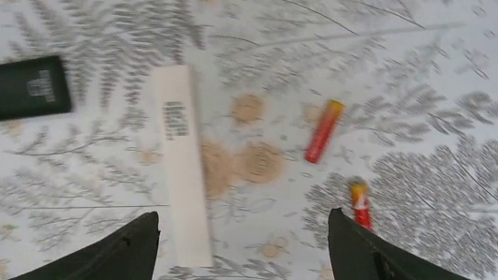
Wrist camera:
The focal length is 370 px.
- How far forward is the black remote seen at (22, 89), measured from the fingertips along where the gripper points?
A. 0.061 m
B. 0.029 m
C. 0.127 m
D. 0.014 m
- C. 0.127 m
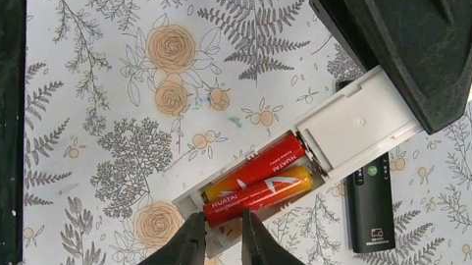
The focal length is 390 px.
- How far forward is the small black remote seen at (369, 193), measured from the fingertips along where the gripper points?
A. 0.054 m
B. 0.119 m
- B. 0.119 m
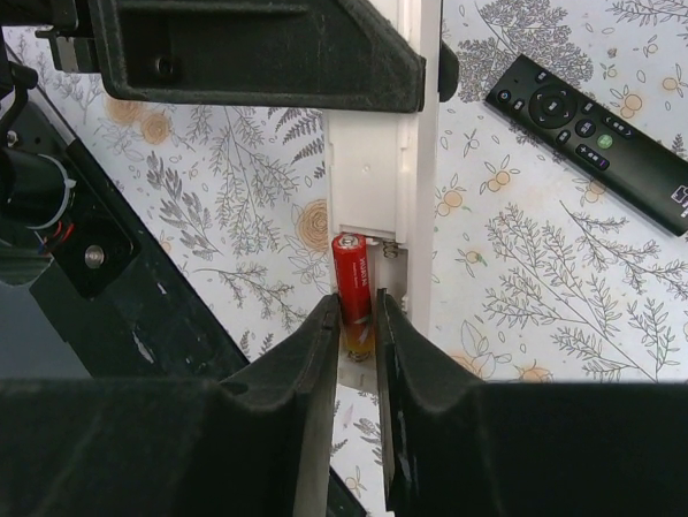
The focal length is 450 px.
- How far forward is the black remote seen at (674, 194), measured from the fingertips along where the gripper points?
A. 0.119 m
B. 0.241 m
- A. 0.119 m
